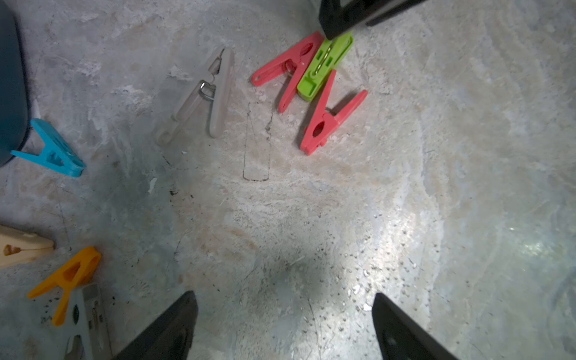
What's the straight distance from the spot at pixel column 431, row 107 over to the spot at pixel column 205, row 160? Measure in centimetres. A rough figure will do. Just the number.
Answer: 17
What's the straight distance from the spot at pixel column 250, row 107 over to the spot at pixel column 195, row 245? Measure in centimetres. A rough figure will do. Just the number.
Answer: 10
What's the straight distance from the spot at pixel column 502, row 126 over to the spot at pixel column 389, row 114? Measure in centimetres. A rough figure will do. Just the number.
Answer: 8
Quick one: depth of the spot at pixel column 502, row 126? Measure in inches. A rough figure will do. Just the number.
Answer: 5
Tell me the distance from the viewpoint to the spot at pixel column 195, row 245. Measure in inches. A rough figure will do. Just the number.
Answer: 6
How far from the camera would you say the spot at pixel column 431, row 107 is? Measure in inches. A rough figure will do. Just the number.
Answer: 6
